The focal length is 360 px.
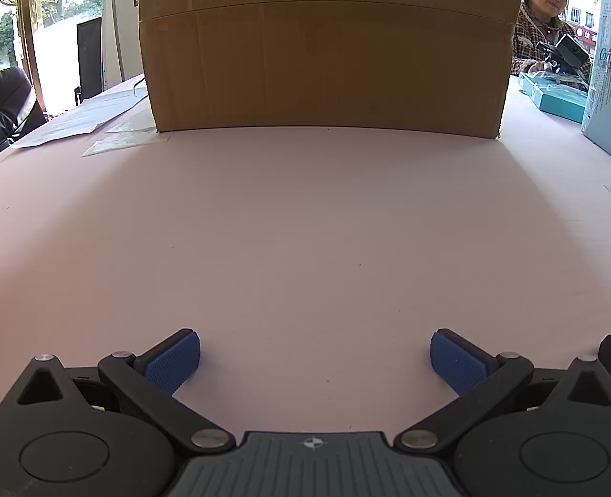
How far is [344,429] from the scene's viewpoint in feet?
0.387

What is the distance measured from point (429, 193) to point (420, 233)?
5.5cm

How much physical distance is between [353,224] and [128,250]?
0.144 metres

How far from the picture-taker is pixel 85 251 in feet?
0.681

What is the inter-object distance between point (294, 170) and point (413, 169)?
10.0 cm

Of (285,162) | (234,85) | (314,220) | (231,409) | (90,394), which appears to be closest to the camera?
(90,394)

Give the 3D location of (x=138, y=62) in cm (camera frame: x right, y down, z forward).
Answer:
(-80.7, -88.6, 141.3)

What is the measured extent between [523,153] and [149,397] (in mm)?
404

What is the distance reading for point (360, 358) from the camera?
0.471ft

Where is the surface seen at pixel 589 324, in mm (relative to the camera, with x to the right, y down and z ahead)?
(152, 41, 144)

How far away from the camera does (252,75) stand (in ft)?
1.119

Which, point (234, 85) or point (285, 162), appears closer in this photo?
point (285, 162)

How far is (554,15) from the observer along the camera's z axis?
2.698 ft

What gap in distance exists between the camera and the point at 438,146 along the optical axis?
33.0cm

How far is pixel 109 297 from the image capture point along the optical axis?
0.174m

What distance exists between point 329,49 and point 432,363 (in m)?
0.305

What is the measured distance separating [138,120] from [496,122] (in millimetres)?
468

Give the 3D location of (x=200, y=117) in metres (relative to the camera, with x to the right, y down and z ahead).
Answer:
(-0.120, -0.148, 0.376)

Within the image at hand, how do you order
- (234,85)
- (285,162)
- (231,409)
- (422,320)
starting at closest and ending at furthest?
(231,409) → (422,320) → (285,162) → (234,85)

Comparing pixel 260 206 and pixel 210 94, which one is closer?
pixel 260 206

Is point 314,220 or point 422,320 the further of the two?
point 314,220

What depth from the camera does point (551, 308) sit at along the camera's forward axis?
0.156m

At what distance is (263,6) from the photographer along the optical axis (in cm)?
29.3
